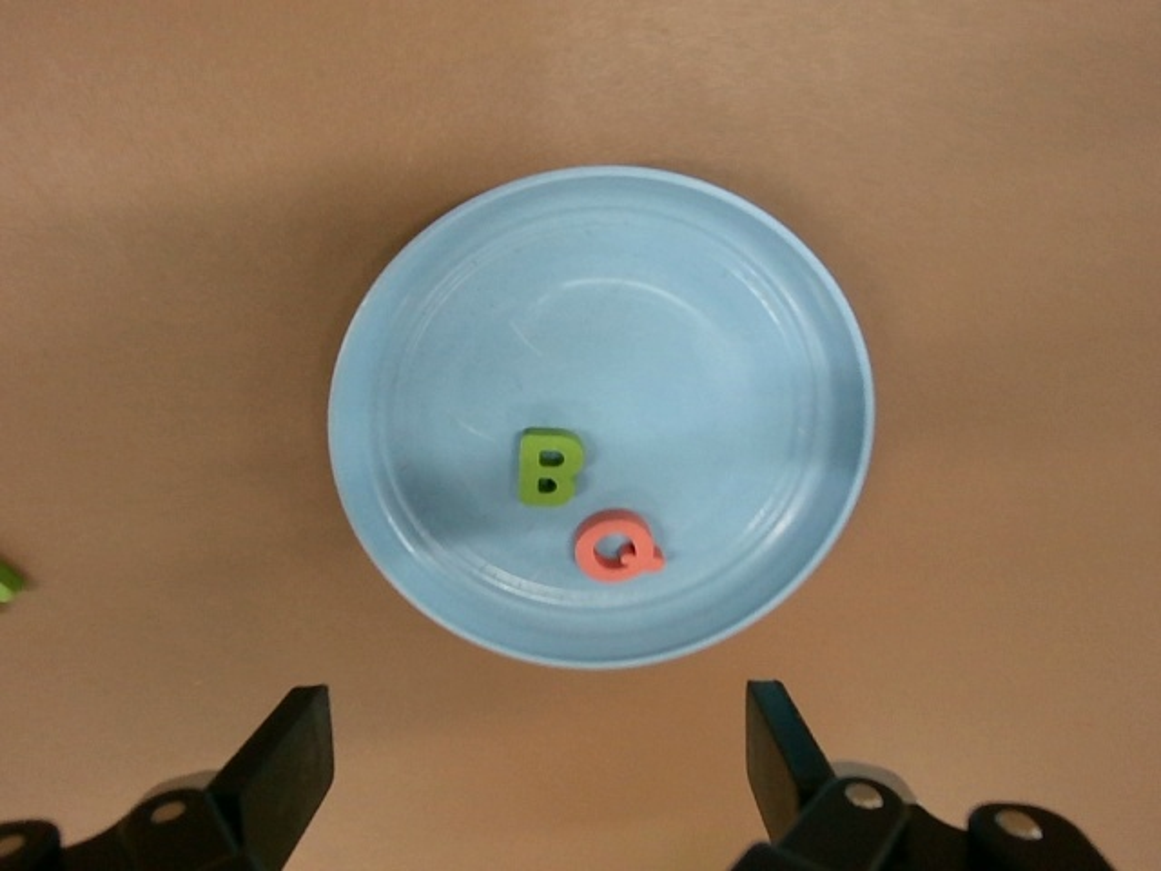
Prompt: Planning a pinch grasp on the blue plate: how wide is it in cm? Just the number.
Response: 19.4

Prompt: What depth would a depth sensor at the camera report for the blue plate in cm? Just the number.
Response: 26.0

